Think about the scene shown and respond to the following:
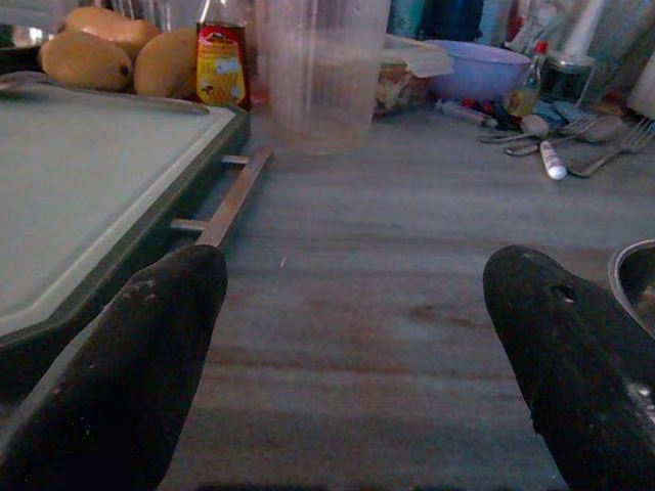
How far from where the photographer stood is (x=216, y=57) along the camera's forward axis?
36.5 cm

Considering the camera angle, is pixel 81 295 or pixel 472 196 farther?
pixel 472 196

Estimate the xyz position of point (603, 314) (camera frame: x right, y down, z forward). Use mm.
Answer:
(44, 12, 68)

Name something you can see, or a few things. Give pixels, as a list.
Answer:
- tall clear plastic jug (319, 72)

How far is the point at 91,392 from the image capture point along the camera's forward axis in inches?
2.19

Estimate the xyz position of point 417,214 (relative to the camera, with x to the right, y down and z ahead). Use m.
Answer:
(0.055, -0.020, 0.276)

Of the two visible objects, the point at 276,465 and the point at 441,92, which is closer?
the point at 276,465

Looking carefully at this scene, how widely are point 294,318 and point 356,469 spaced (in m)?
0.069

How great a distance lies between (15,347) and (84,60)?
12.80 inches

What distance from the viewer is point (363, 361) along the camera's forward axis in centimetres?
16.8

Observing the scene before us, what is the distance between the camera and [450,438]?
5.70 inches

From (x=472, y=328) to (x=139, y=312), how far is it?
157 millimetres

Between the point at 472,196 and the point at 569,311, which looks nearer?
the point at 569,311

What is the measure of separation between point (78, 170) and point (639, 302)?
30.4 cm

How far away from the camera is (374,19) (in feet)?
1.011

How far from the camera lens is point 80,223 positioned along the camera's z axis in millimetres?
192

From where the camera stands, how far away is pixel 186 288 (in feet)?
0.261

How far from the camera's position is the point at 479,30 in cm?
60.8
